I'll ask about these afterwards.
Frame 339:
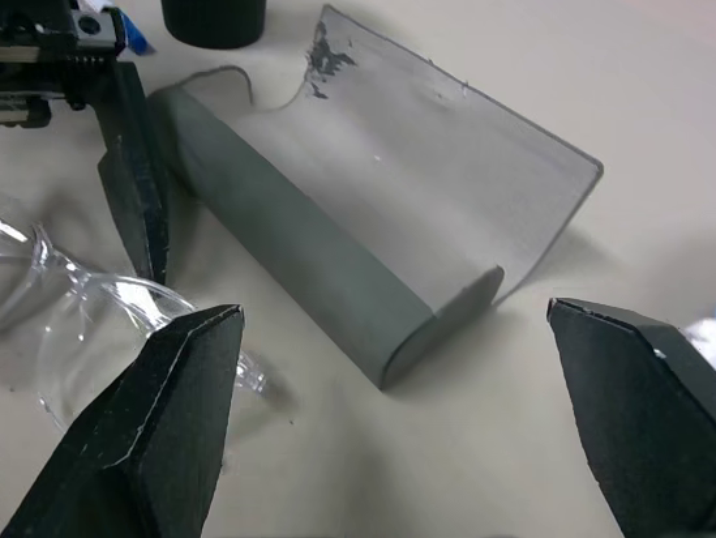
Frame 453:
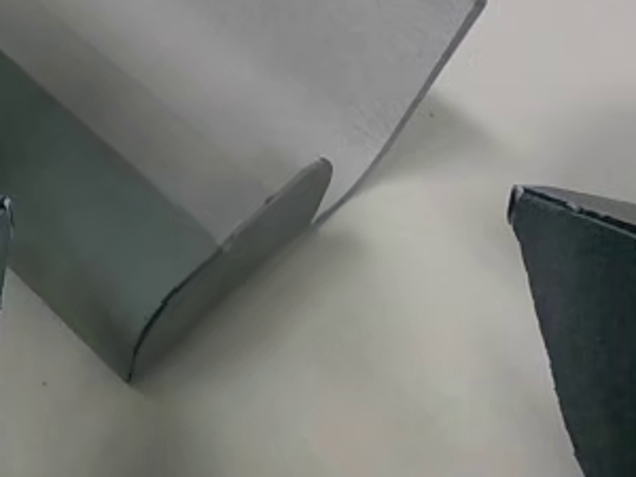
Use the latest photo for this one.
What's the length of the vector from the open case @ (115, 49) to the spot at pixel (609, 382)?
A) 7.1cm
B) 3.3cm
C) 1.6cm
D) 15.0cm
D

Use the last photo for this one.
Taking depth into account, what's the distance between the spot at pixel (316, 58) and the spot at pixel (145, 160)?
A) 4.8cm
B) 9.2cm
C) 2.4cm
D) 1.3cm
A

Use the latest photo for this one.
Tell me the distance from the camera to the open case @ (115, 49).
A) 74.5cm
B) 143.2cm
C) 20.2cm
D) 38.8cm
C

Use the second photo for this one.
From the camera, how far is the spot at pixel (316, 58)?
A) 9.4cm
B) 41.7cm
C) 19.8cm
C

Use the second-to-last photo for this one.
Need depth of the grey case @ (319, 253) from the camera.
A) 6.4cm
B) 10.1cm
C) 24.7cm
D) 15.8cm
D

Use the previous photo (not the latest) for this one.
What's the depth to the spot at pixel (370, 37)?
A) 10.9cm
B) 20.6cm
B

